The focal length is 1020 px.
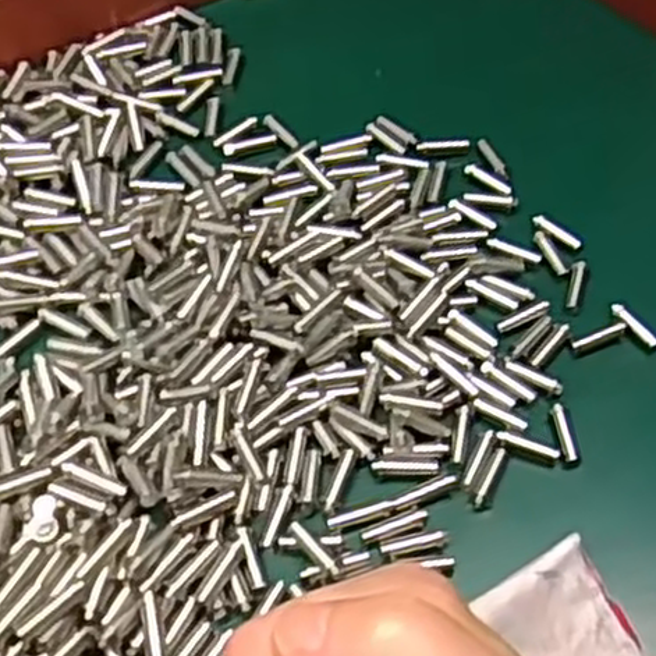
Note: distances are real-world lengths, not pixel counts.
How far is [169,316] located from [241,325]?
0.97 inches

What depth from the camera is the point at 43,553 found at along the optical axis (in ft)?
1.008

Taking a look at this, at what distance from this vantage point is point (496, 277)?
1.183ft

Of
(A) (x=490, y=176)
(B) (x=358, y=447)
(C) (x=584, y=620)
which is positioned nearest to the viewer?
(C) (x=584, y=620)

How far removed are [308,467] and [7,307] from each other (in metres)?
0.124

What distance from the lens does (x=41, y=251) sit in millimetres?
381

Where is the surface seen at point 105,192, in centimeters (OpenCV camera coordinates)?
(-8.2, -5.1, 38.6)

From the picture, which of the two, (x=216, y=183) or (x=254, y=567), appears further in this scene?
(x=216, y=183)

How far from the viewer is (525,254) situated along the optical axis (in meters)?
0.366

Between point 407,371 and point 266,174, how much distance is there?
10.5cm

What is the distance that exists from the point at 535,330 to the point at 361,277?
2.50 inches

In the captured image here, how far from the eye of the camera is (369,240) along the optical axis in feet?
1.221

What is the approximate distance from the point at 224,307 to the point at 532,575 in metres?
0.138

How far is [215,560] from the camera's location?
30.6cm

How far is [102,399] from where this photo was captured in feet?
1.095

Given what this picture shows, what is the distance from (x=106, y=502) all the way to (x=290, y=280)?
3.90 inches

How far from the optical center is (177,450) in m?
0.320

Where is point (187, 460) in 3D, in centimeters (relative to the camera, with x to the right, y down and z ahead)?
(-4.2, 4.0, 31.9)

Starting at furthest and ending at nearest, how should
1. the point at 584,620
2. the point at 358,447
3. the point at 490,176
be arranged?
the point at 490,176, the point at 358,447, the point at 584,620

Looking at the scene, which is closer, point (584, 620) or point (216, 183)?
point (584, 620)

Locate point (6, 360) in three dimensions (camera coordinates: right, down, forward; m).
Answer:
(-0.108, 0.010, 0.357)

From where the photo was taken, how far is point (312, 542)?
305mm

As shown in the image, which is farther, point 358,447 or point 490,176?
point 490,176
